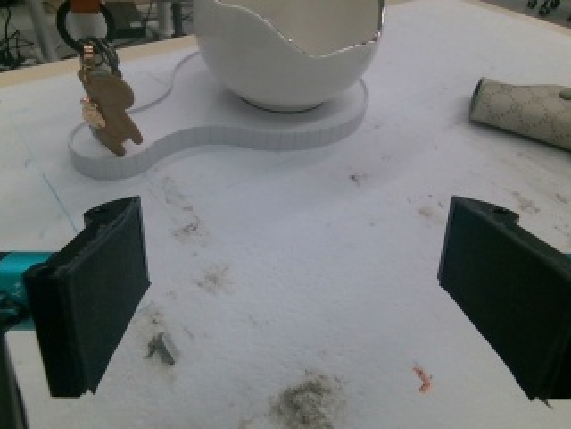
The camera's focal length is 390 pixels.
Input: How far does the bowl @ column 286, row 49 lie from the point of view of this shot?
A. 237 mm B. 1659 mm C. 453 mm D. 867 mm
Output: A
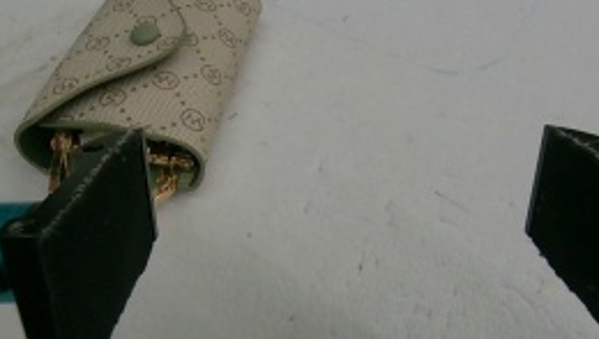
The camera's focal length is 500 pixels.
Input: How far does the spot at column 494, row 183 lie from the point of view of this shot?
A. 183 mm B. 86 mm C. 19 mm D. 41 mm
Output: A
